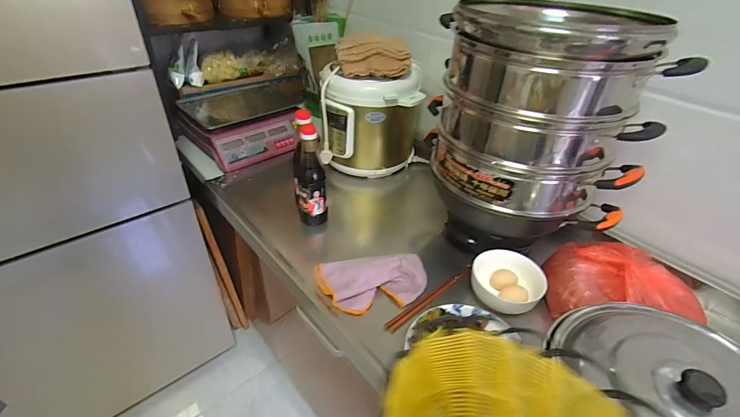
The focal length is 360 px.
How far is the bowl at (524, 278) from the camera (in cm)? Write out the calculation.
Endpoints: (470, 283), (547, 283)
Actual size ≈ 14.6 cm
Apparent size = 547 − 470 = 77 px
Depth = focal length × actual size / apparent size = 360 × 14.6 / 77 = 68.3 cm
